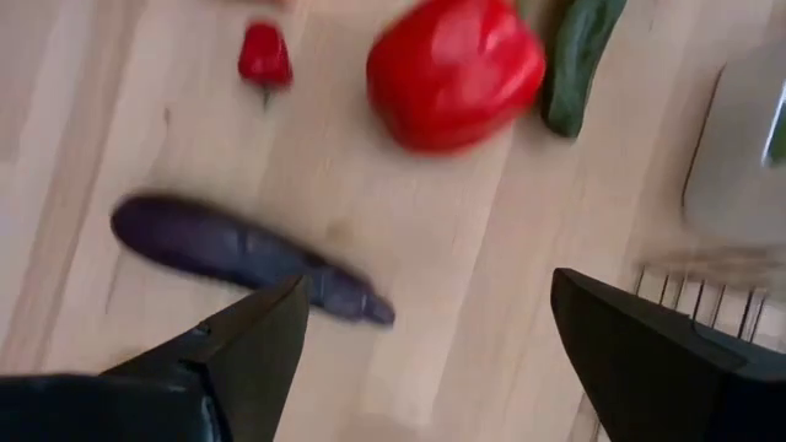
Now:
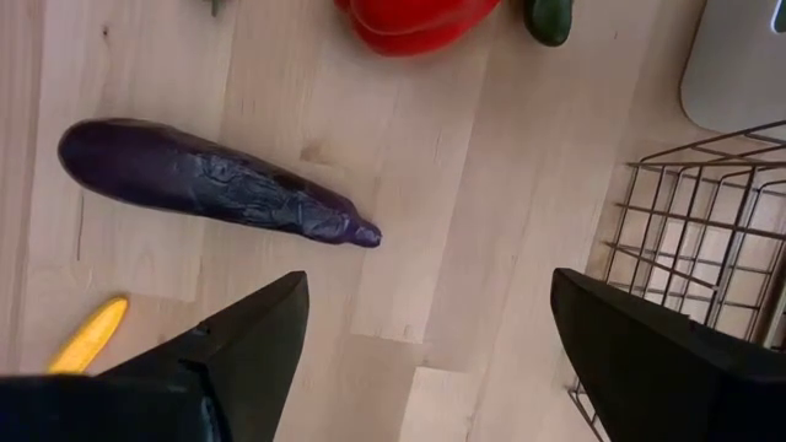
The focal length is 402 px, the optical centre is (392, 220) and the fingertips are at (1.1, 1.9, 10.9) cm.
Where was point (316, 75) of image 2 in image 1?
[347, 165]
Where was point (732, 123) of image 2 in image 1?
[735, 237]
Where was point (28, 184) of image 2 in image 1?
[74, 241]
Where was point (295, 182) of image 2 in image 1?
[319, 259]
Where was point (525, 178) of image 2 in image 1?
[537, 265]
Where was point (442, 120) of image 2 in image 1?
[460, 208]
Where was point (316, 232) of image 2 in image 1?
[336, 308]
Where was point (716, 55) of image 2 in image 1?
[716, 176]
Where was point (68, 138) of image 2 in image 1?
[120, 205]
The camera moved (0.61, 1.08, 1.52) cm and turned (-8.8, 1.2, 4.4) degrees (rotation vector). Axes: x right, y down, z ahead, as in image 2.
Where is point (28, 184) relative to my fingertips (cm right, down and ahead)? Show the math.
Match in image 1: (74, 241)
Lens distortion: small
Corrected for the turn = (74, 241) rotated by (8.8, -1.2, -4.4) degrees = (61, 204)
Shift in x = 61 - 28 = 33 px
Pixels from centre = 61 - 392 = -331 px
Depth = (focal length * move right - pixels from centre * move ahead) / shift = (402 * 0.61 - (-331) * 1.52) / 33 = (245.22 - (-503.12)) / 33 = 748.34 / 33 = 22.7 cm
Right of the camera ≈ -20.8 cm
Down from the camera ≈ -2.0 cm
Offset = (right, down, depth) - fingertips = (-20.8, -2.0, 22.7) - (1.1, 1.9, 10.9) = (-21.9, -3.9, 11.8) cm
Between the fingers? no
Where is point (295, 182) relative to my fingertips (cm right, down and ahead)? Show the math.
Match in image 1: (319, 259)
Lens distortion: small
Corrected for the turn = (319, 259) rotated by (8.8, -1.2, -4.4) degrees = (311, 203)
Shift in y = 203 - 182 = 21 px
Pixels from centre = 203 - 220 = -17 px
Depth = (focal length * move down - pixels from centre * move ahead) / shift = (402 * 1.08 - (-17) * 1.52) / 21 = (434.16 - (-25.84)) / 21 = 460 / 21 = 21.9 cm
Right of the camera = (x - centre x) * depth / focal length = (295 - 392) * 21.9 / 402 = -5.3 cm
Down from the camera = (y - centre y) * depth / focal length = (182 - 220) * 21.9 / 402 = -2.1 cm
Offset = (right, down, depth) - fingertips = (-5.3, -2.1, 21.9) - (1.1, 1.9, 10.9) = (-6.4, -4.0, 11.0) cm
Between the fingers? no
